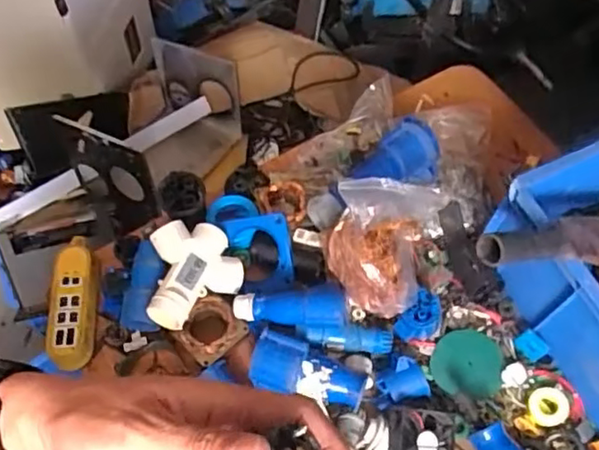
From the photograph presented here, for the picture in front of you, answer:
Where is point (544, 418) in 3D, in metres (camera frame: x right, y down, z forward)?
(0.308, 0.249, 0.766)

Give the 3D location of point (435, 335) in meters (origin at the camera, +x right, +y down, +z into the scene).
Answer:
(0.183, 0.155, 0.831)

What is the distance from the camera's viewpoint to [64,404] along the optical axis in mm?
258

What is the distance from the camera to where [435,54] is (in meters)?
1.491

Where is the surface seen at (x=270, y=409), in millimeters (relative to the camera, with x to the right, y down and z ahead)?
(-13, 82, 257)

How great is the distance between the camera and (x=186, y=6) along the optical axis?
160.5 cm

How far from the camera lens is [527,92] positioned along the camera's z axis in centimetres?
179.0

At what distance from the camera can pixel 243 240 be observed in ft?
2.841

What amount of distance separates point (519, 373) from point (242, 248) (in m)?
0.411

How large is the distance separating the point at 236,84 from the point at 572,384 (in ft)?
2.829

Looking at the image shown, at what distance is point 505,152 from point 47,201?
2.895ft

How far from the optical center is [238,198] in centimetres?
89.3

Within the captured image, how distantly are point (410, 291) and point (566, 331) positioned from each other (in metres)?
0.209

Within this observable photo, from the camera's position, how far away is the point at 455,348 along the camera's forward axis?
0.815 m

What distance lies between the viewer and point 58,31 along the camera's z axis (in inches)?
45.39

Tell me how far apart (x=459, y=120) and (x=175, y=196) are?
0.468 meters

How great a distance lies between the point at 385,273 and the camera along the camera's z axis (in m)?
0.748
